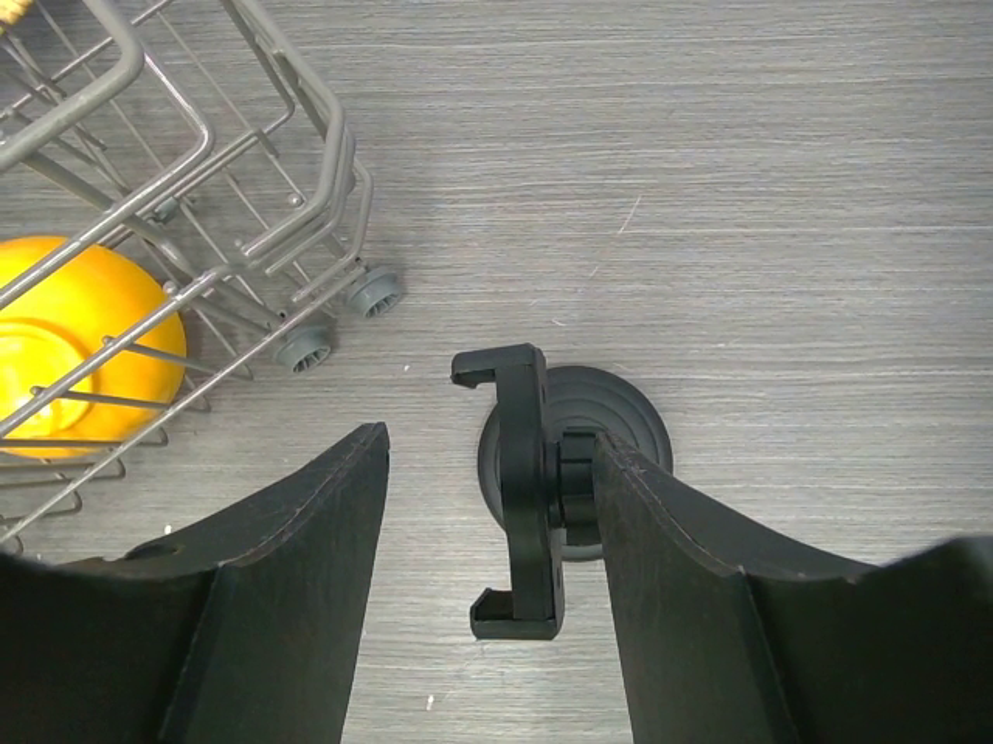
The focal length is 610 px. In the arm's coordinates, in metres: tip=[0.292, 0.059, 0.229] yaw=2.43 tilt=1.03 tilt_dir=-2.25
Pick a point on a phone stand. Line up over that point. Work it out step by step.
Phone stand: pixel (526, 481)
Where the gripper would land: (490, 445)
Offset right in the image ≈ 0.010 m
Offset up in the image ≈ -0.009 m
Image right, in the arm's axes = (cos(yaw), sin(yaw)) = (cos(2.43), sin(2.43)) = (-0.757, 0.653)
Image up, in the arm's axes = (-sin(yaw), cos(yaw)) = (-0.653, -0.757)
Move = offset right × image right + offset up × image up = 0.010 × (-0.757, 0.653) + (-0.009) × (-0.653, -0.757) = (-0.002, 0.013) m
Goal = tip + move = (0.292, 0.059) + (-0.002, 0.013) = (0.290, 0.072) m
Distance to move = √((-0.002)² + 0.013²) = 0.013 m
Lined up before moving (within 0.02 m)? 0.013 < 0.02, so yes
